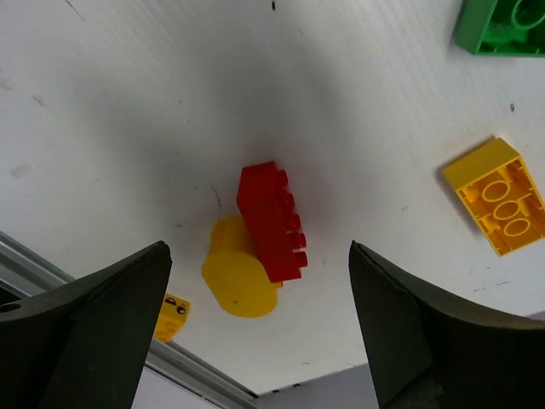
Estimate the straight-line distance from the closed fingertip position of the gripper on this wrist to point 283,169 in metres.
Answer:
0.053

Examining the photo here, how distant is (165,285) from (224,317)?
14.7cm

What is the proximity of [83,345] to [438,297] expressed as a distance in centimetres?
9.0

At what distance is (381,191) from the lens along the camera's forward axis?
0.644 feet

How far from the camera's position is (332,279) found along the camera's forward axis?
0.246 m

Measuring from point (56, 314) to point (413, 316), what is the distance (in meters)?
0.081

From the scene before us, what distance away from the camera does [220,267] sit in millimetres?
194

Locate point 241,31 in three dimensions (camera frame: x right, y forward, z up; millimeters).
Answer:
(-14, 145, 78)

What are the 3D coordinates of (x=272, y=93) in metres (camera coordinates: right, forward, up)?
(0.000, 0.162, 0.056)

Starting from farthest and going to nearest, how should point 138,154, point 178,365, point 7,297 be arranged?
point 178,365 > point 7,297 > point 138,154

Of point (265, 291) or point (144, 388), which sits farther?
point (144, 388)

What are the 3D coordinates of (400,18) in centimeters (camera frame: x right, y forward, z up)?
(5.4, 14.0, 8.1)

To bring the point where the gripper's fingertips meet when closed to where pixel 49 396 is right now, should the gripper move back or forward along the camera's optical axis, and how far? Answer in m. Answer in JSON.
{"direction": "back", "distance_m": 0.077}

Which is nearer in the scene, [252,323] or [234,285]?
[234,285]

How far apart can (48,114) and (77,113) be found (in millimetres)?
16

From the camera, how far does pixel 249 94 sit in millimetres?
162

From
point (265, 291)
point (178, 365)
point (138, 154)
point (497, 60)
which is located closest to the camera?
point (497, 60)

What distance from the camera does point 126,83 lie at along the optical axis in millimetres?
160

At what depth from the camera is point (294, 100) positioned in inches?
6.45

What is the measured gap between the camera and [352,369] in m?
0.366

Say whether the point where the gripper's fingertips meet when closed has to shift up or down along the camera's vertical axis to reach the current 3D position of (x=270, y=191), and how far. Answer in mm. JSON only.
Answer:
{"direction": "up", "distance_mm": 26}

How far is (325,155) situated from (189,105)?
7.6cm

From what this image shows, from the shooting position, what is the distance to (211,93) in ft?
0.533

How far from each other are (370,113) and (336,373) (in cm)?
31.7

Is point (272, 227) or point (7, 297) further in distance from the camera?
point (7, 297)

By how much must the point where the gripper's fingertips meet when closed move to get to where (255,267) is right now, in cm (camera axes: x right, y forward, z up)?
(-0.3, 4.3, -1.7)

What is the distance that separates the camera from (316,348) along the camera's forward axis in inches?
12.17
